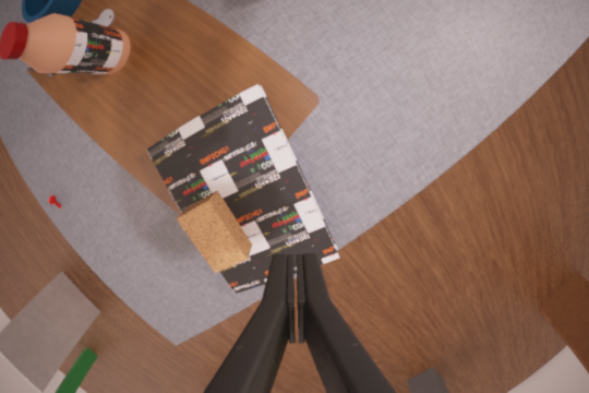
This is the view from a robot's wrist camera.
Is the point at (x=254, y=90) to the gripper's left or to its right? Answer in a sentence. The side of the gripper that the point at (x=254, y=90) is on is the left.
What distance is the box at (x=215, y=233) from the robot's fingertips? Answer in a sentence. From the fingertips, the distance to the box comes to 16 cm.
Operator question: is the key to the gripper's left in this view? yes
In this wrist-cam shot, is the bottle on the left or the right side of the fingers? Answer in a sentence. To line up with the bottle, the gripper must shift left.
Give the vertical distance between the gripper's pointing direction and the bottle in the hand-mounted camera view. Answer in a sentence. In gripper coordinates, the vertical delta from the gripper's pointing axis to the bottle is 13 cm up.
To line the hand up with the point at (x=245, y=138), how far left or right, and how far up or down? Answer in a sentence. To face the point at (x=245, y=138) head-on, the hand should translate 4 cm left and 3 cm up.
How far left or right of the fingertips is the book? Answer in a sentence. Centering the tool tip on the book calls for a sideways translation of 5 cm left.
